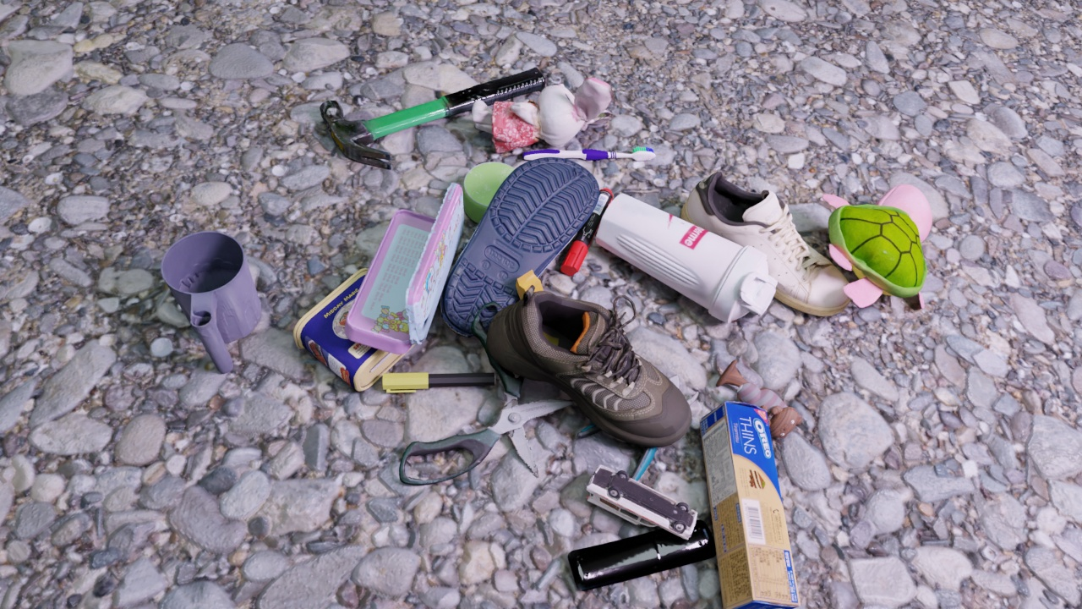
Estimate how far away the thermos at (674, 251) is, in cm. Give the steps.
Edges: (601, 216), (772, 301)
Physical size across the view ≈ 23.1 cm
Size in the image = √((772 − 601)² + (301 − 216)²) = 191 px
Focal length ≈ 780 px
Distance = focal length × physical size / size in the image = 780 × 23.1 / 191 = 94.3 cm
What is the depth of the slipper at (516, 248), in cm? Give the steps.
Edges: (575, 162), (449, 326)
Physical size across the view ≈ 24.8 cm
Size in the image = √((575 − 449)² + (326 − 162)²) = 207 px
Distance = focal length × physical size / size in the image = 780 × 24.8 / 207 = 93.4 cm
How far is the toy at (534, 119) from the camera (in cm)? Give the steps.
Edges: (475, 125), (611, 94)
Physical size across the view ≈ 19.0 cm
Size in the image = √((611 − 475)² + (125 − 94)²) = 139 px
Distance = focal length × physical size / size in the image = 780 × 19.0 / 139 = 106.6 cm
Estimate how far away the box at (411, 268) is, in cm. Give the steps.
Edges: (452, 183), (392, 353)
Physical size across the view ≈ 19.7 cm
Size in the image = √((452 − 392)² + (353 − 183)²) = 180 px
Distance = focal length × physical size / size in the image = 780 × 19.7 / 180 = 85.4 cm
